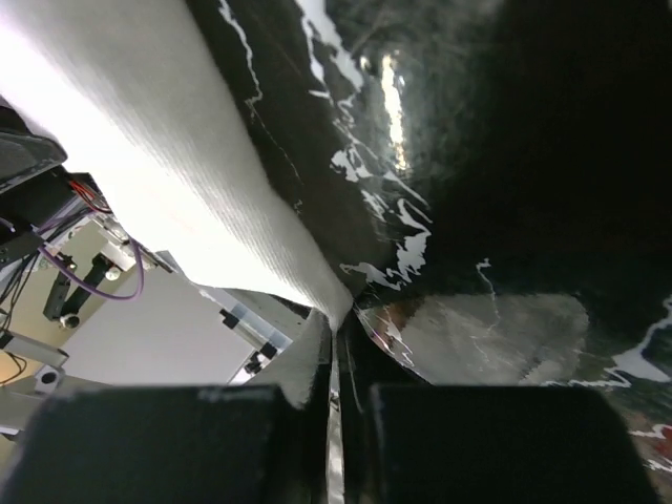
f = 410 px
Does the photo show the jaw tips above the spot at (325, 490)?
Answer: Yes.
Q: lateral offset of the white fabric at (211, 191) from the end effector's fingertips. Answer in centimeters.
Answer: Left 2.5 cm.
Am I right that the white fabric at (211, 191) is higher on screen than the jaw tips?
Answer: Yes.
